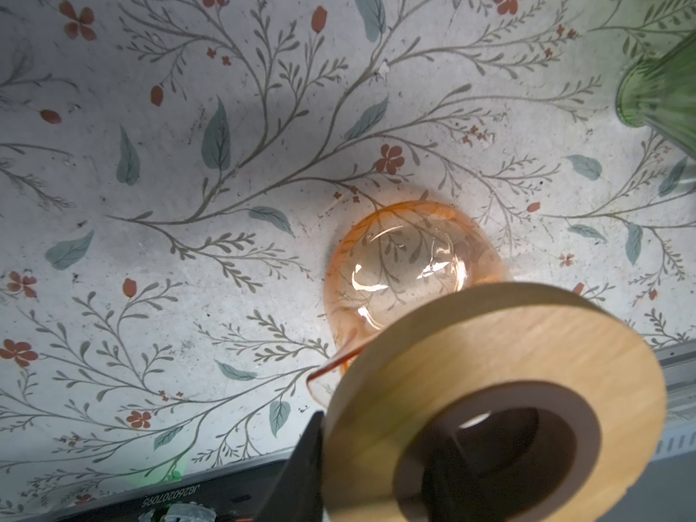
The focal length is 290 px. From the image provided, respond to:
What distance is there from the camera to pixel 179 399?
8.38 inches

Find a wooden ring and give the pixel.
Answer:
(494,361)

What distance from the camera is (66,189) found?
0.162 metres

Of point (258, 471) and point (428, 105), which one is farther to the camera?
point (258, 471)

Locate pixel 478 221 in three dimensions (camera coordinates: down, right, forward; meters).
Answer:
(-0.023, 0.080, 0.172)

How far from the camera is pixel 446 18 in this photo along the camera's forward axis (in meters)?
0.136

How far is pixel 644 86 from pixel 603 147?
3.2 cm

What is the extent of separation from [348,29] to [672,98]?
0.463 ft

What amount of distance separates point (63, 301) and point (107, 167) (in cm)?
8.3

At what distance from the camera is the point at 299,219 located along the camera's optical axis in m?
0.169

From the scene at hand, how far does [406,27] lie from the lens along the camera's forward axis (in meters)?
0.137

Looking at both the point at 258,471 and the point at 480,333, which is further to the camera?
the point at 258,471

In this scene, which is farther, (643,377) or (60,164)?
(60,164)

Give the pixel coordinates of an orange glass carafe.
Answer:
(403,258)

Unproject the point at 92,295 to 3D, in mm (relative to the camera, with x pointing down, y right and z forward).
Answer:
(18, -146, 183)

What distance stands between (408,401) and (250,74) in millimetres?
150

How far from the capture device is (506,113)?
150mm

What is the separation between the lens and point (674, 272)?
0.610 ft

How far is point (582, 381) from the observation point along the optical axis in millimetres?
69
